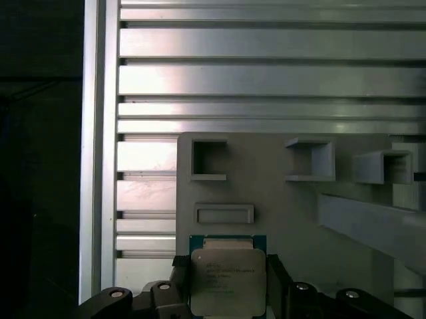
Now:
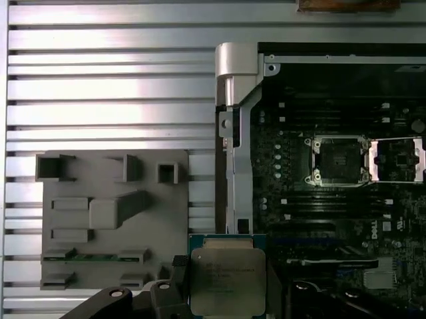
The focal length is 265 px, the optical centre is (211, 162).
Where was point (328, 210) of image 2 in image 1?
out of view
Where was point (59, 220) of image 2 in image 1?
hidden
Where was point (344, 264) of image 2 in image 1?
out of view
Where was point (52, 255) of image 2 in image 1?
hidden
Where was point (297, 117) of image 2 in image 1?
out of view
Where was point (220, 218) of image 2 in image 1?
out of view
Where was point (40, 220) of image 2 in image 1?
[168, 238]
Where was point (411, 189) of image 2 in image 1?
out of view
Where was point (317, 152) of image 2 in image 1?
out of view
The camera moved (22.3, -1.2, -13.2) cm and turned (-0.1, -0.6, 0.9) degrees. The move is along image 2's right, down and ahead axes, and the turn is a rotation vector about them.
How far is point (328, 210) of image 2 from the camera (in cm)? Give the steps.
Match in image 1: out of view, so can't triangulate
Depth by eye ≈ 37.9 cm
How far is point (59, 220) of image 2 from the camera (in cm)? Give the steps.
Match in image 1: hidden, so can't triangulate
Depth by eye ≈ 39.2 cm
